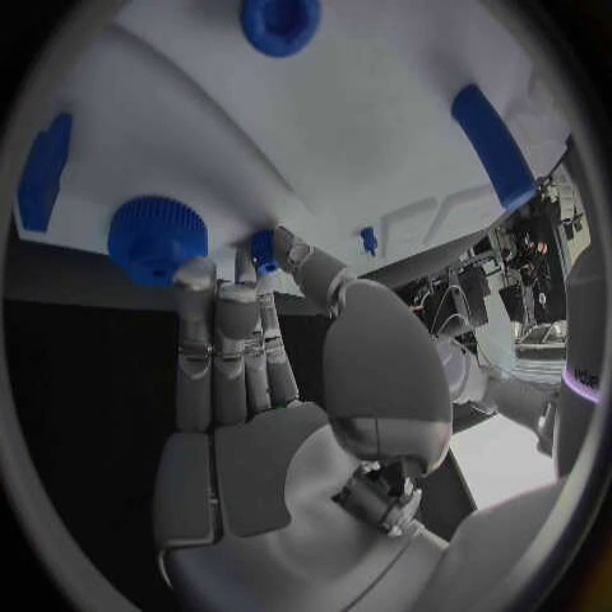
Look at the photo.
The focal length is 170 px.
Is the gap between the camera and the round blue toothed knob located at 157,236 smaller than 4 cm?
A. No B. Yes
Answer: A.
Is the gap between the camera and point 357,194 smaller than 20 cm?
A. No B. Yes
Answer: B.
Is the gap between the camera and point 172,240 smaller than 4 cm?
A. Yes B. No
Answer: B.
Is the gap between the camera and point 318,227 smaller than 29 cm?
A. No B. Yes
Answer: B.
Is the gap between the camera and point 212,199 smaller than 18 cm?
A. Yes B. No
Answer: A.
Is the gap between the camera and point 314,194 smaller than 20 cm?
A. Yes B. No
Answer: A.
